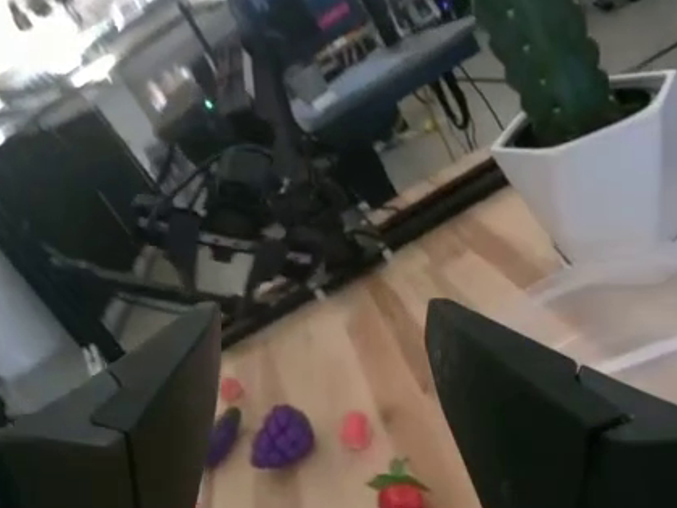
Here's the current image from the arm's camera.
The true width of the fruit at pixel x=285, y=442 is 47 mm.
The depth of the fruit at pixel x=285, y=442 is 461 mm.
